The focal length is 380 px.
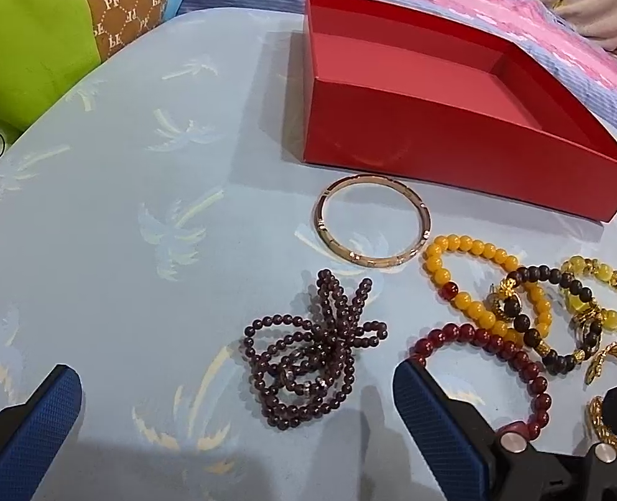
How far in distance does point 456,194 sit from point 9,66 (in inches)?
11.92

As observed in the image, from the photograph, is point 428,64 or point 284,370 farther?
point 428,64

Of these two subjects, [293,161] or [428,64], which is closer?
[293,161]

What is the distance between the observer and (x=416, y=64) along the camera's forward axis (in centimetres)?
33.7

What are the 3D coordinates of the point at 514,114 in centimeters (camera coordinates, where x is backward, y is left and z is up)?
(-31.1, -20.2, 12.5)

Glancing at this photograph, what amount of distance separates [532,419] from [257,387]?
4.52 inches

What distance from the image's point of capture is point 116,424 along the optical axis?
104mm

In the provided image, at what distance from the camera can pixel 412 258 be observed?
173 millimetres

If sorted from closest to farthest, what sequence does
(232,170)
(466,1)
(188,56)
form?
(232,170) → (188,56) → (466,1)

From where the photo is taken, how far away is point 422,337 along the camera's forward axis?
14.8 centimetres

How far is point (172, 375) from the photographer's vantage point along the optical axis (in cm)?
12.0

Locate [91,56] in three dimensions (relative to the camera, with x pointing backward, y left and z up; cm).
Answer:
(-25.4, 17.4, 16.7)

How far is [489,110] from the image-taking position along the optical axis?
30.0 cm

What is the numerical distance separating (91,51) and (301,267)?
26.3cm

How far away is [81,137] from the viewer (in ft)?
0.63

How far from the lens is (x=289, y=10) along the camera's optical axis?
0.44 m

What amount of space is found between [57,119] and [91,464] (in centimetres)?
21.3

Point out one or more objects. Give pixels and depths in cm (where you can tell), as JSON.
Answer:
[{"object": "thin gold bangle", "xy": [372, 222]}, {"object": "tangled dark purple bead necklace", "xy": [307, 350]}, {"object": "light blue table", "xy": [109, 283], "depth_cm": 13.6}, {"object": "empty red box", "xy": [451, 120], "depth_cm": 17.6}]
